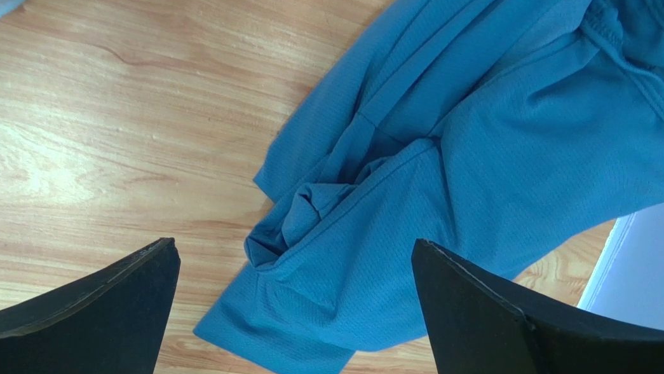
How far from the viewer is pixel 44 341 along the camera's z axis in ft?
0.218

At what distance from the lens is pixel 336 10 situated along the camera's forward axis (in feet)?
0.785

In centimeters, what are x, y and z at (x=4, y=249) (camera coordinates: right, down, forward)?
(-19.7, 3.7, 22.7)

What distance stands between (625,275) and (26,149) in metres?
0.423

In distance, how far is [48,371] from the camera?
0.068 meters

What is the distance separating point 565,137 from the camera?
215mm

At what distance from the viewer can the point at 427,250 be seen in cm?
13.6

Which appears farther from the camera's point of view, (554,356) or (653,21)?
(653,21)

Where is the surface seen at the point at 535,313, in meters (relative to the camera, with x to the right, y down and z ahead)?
(0.039, 0.025, 0.082)

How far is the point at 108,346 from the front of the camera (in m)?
0.090

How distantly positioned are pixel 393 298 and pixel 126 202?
167 mm

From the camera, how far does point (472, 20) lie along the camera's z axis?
0.209 metres

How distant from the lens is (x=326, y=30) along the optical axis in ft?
0.790

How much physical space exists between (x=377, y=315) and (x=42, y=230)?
0.670 feet

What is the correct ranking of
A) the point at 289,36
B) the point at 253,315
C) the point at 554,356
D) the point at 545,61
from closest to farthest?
1. the point at 554,356
2. the point at 545,61
3. the point at 289,36
4. the point at 253,315

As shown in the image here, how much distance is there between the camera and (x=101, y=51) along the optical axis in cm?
21.5

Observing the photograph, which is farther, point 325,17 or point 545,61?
point 325,17

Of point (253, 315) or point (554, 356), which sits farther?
point (253, 315)

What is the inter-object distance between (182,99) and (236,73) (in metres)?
0.035

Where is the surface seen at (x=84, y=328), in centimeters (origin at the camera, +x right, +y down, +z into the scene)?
(-5.1, 2.9, 8.0)

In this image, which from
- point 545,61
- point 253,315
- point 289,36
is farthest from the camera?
point 253,315

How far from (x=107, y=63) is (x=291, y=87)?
10.3 centimetres

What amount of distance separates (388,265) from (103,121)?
178mm
